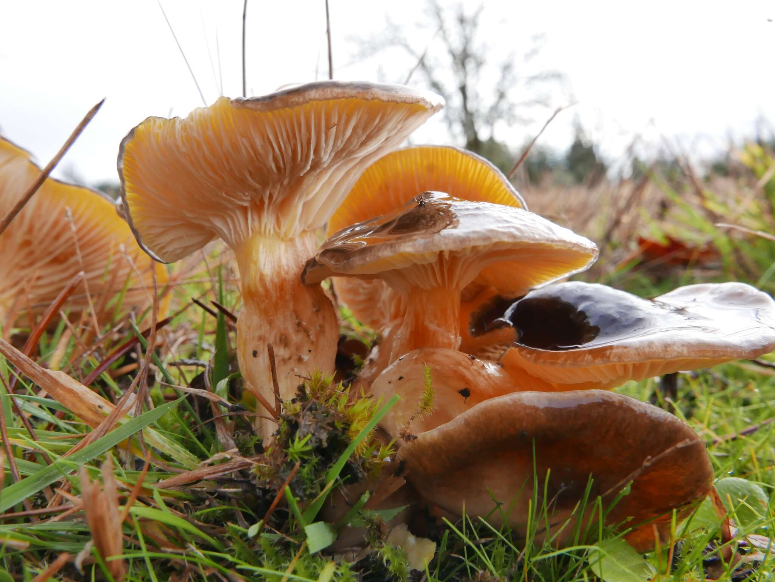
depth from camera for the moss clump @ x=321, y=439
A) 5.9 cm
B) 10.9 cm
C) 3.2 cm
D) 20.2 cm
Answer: B
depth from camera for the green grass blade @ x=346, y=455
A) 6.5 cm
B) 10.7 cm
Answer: B
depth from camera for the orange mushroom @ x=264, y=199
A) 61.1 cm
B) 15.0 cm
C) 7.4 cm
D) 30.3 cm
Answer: B
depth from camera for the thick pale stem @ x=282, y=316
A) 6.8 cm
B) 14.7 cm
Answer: B
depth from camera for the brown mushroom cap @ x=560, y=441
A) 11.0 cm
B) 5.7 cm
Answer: A
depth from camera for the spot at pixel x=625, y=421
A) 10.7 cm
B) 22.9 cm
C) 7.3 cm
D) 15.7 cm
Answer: A
